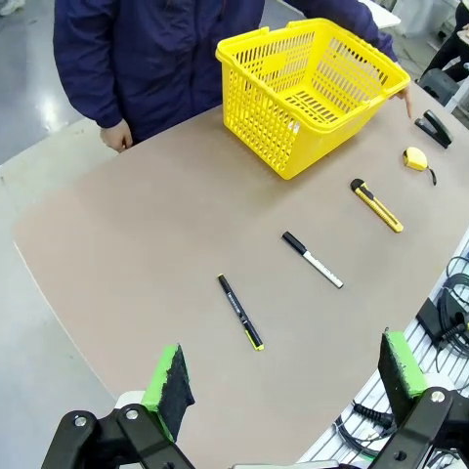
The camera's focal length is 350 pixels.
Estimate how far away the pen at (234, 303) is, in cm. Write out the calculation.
True size ≈ 13.4 cm
Opposite edges: (219, 275), (261, 350)
Apparent size = √((261 - 219)² + (350 - 275)²) = 86 px
Depth = focal length × true size / apparent size = 350 × 13.4 / 86 = 54.5 cm
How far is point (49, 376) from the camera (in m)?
1.134
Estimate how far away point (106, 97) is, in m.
0.630
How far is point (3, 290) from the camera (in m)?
1.227
